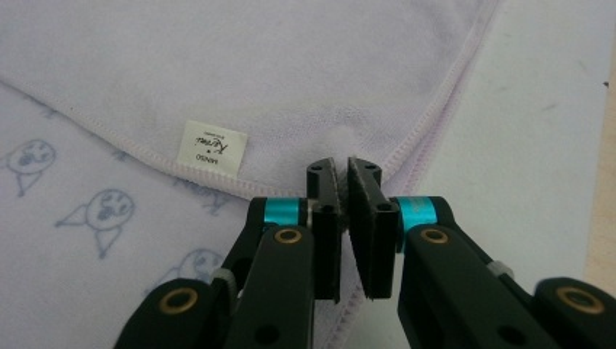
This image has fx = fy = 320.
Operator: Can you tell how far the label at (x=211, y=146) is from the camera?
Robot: ~137 millimeters
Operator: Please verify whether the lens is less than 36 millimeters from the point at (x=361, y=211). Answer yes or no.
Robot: no
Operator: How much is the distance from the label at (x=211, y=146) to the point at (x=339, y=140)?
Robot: ~55 millimeters
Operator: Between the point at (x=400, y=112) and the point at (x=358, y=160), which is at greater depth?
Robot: the point at (x=400, y=112)
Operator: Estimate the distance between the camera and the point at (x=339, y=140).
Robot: ~134 millimeters
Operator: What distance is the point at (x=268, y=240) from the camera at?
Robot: ~68 millimeters
